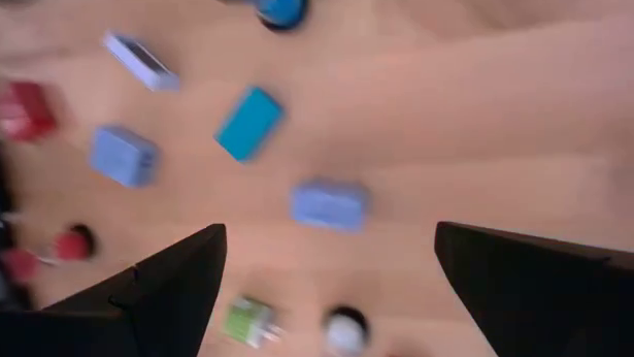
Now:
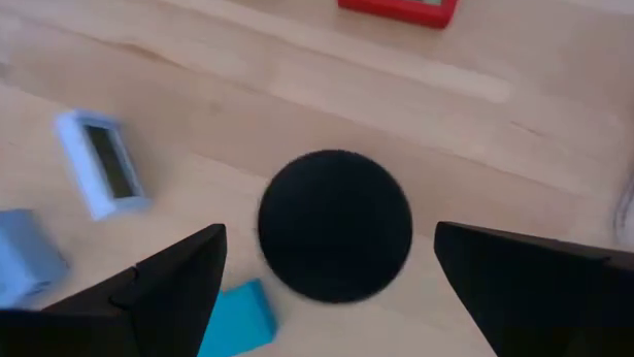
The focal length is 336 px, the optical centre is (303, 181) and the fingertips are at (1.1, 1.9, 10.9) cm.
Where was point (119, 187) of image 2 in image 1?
[156, 68]
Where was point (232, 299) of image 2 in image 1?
[246, 108]
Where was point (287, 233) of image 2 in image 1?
out of view
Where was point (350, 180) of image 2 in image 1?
out of view
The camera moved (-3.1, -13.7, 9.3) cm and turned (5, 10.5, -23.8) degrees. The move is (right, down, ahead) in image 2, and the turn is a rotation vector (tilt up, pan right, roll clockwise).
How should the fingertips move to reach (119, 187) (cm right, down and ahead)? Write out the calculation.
In image 1: (156, 68)
Lens distortion: small
Corrected for the turn = (156, 68) rotated by (-5, -10.5, 23.8) degrees = (142, 26)
Parallax in y = 26 - 187 = -161 px
Pixels from centre = 26 - 181 = -155 px
Depth = (focal length · move down - pixels from centre · move ahead) / parallax = (336 · (-13.7) - (-155) · 9.3) / (-161) = (-4603.2 - (-1441.5)) / (-161) = -3161.7 / (-161) = 19.6 cm
Right of the camera ≈ -10.9 cm
Down from the camera ≈ 0.4 cm
Offset = (right, down, depth) - fingertips = (-10.9, 0.4, 19.6) - (1.1, 1.9, 10.9) = (-12.0, -1.5, 8.7) cm
Would closing now pinch that exact spot? no
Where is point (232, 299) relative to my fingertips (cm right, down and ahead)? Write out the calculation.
In image 1: (246, 108)
Lens distortion: small
Corrected for the turn = (246, 108) rotated by (-5, -10.5, 23.8) degrees = (213, 105)
Parallax in y = 105 - 299 = -194 px
Pixels from centre = 105 - 181 = -76 px
Depth = (focal length · move down - pixels from centre · move ahead) / parallax = (336 · (-13.7) - (-76) · 9.3) / (-194) = (-4603.2 - (-706.8)) / (-194) = -3896.4 / (-194) = 20.1 cm
Right of the camera = (x - centre x) · depth / focal length = (232 - 303) · 20.1 / 336 = -4.2 cm
Down from the camera = (y - centre y) · depth / focal length = (299 - 181) · 20.1 / 336 = 7.1 cm
Offset = (right, down, depth) - fingertips = (-4.2, 7.1, 20.1) - (1.1, 1.9, 10.9) = (-5.3, 5.2, 9.2) cm
Would closing now pinch that exact spot? no
